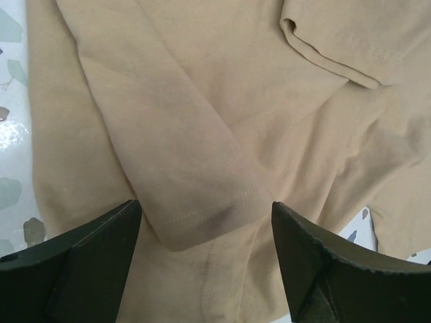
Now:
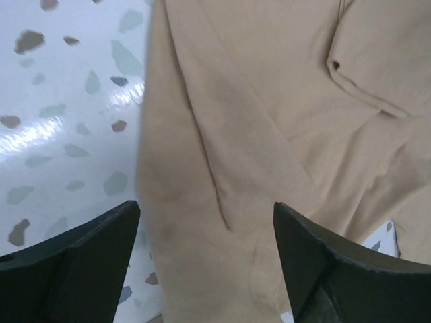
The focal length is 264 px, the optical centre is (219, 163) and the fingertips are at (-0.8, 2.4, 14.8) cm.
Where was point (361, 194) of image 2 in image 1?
[332, 180]
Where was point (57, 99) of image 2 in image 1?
out of view
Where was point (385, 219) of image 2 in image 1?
[360, 206]
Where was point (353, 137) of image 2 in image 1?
[319, 114]
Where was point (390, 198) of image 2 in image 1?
[364, 182]
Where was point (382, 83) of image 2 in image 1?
[348, 47]
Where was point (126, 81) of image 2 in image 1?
[1, 50]
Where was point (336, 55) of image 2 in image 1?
[291, 12]
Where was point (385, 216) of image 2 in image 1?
[360, 203]
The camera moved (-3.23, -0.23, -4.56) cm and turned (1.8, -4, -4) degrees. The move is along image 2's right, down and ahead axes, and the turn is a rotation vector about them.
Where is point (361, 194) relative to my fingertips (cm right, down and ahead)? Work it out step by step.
Same point in image 1: (332, 180)
Lens distortion: small
Without the rotation = (332, 180) rotated by (-1.8, 4, 4) degrees = (353, 198)
Parallax in x = 353 - 361 = -8 px, too small to triangulate
Estimated depth ~ 26.1 cm
Right of the camera ~ 14.2 cm
Down from the camera ~ 3.1 cm
Offset = (right, down, depth) - fingertips = (14.2, 3.1, 26.1) - (-0.8, 2.4, 14.8) = (15.0, 0.7, 11.3) cm
Between the fingers? no
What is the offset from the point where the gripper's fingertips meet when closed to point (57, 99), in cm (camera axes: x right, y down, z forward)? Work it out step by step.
Same point in image 1: out of view, so can't triangulate
Estimated depth ~ 17.4 cm
Right of the camera ~ -10.9 cm
Down from the camera ~ -4.3 cm
Offset = (right, down, depth) - fingertips = (-10.9, -4.3, 17.4) - (-0.8, 2.4, 14.8) = (-10.1, -6.7, 2.6) cm
Between the fingers? no
